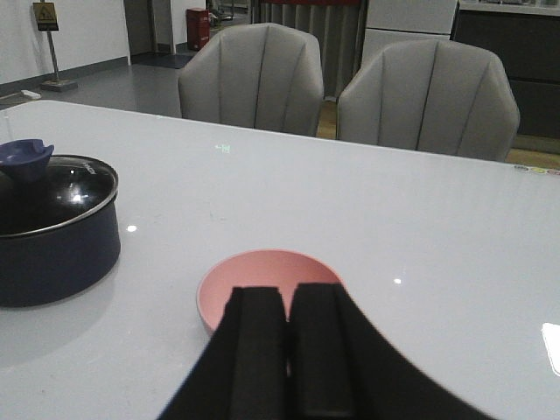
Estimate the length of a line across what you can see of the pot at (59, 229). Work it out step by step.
True size: about 16.6 cm
Edges: (60, 155), (60, 298)
Apparent size = 298 - 155 = 143 px
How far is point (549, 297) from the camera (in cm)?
48.1
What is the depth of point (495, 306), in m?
0.463
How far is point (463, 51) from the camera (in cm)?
121.8
